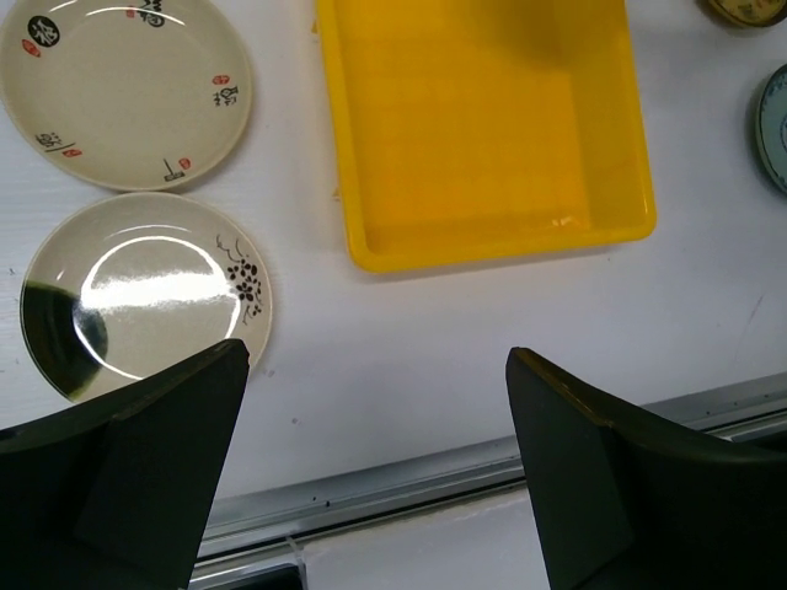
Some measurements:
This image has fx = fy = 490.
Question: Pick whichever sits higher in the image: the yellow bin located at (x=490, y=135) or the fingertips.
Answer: the yellow bin located at (x=490, y=135)

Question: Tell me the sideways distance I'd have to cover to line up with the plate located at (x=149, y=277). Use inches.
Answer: left by 6 in

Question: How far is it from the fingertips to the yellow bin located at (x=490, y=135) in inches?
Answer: 12 in

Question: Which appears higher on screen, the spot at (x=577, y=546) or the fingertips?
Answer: the fingertips

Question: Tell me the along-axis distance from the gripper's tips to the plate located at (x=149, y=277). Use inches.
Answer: 5 in

